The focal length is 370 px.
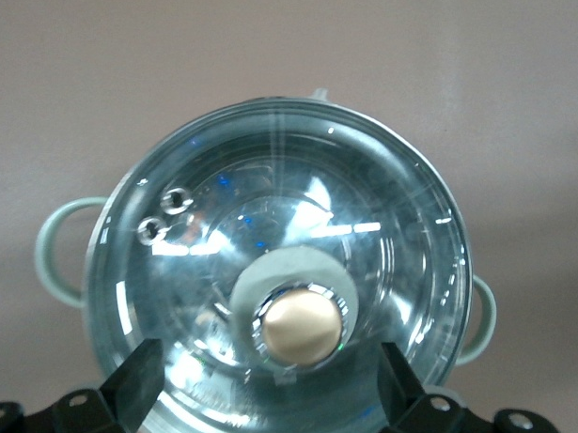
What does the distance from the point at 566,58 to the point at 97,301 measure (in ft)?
1.601

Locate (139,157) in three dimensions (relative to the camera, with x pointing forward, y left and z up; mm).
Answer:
(336, 137, 54)

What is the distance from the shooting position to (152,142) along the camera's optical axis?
337mm

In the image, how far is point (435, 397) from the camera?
107mm

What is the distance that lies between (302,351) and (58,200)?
0.282 m

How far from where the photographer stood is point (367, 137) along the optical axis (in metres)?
0.206

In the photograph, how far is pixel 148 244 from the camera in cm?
21.6

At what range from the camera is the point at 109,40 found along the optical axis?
329 mm

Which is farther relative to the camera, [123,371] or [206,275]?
[206,275]

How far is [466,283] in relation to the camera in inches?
8.33

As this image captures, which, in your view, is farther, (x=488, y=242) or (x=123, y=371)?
(x=488, y=242)

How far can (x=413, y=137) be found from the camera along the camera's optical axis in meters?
0.365

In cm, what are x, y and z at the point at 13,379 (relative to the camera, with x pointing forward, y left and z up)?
(33.4, 25.3, -15.1)

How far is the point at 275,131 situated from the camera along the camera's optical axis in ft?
0.682

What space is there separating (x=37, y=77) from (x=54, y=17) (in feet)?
0.179

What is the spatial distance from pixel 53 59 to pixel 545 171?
495mm

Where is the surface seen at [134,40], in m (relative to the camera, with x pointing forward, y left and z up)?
(0.331, 0.139, 0.158)

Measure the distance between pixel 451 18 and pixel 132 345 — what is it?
15.97 inches

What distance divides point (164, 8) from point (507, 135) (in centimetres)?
35.9

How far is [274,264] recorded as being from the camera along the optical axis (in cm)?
17.7

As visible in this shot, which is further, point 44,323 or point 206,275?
point 44,323

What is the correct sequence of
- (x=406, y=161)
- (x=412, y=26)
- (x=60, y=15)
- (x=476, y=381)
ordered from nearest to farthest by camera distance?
(x=406, y=161) < (x=60, y=15) < (x=412, y=26) < (x=476, y=381)

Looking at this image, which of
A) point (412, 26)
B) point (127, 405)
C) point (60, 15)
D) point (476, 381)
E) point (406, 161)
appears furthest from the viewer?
point (476, 381)
